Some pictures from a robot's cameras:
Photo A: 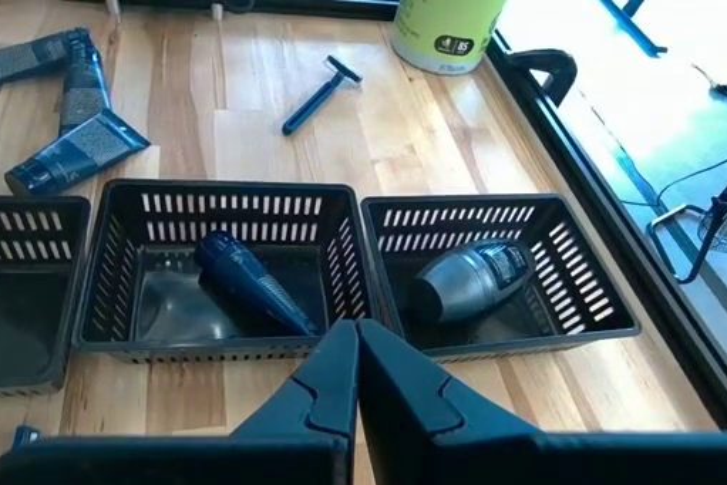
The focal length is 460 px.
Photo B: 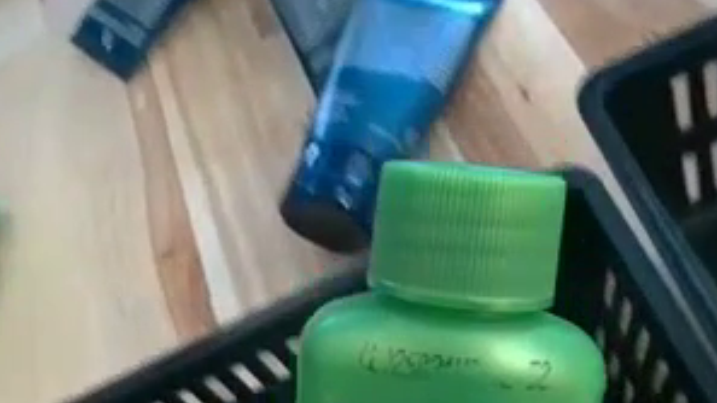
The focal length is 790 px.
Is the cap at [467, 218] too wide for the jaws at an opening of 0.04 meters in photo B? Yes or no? No
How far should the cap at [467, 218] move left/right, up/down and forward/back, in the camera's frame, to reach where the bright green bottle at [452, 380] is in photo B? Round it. Left 0.00 meters, down 0.02 meters, back 0.00 meters
